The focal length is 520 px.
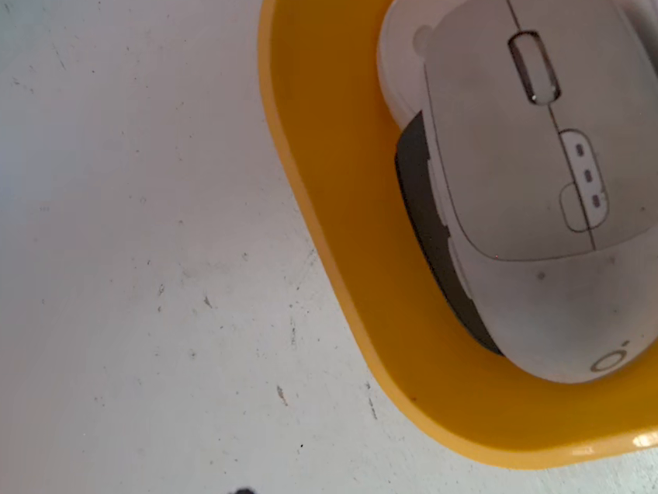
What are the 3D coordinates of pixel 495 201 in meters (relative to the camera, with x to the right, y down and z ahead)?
(0.039, -0.010, 0.116)

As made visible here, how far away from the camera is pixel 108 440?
39.7 cm

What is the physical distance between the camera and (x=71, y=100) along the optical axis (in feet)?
1.137

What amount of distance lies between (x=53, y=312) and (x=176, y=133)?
0.552 feet

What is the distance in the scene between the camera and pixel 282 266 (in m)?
0.273

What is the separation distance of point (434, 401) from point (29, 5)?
323mm

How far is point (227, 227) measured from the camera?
0.954 ft

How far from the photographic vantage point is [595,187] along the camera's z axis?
0.107 metres

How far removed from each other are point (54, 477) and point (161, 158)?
0.261 metres

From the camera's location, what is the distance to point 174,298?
327 millimetres

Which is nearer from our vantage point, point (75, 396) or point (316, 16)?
point (316, 16)

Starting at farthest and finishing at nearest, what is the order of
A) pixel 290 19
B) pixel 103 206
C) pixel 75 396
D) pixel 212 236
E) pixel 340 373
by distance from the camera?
pixel 75 396
pixel 103 206
pixel 212 236
pixel 340 373
pixel 290 19

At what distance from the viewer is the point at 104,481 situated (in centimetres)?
41.1

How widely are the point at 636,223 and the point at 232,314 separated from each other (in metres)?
0.230

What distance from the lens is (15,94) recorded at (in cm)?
37.7

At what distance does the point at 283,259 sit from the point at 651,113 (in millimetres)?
193

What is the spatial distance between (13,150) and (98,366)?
5.38 inches

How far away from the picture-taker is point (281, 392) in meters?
0.291

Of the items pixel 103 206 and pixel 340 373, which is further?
pixel 103 206

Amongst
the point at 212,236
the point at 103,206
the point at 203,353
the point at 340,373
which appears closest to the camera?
the point at 340,373

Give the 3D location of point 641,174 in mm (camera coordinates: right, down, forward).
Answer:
(72, -16, 106)

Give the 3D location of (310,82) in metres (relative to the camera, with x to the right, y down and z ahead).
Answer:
(-0.004, -0.051, 0.180)

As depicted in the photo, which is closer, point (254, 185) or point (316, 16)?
point (316, 16)
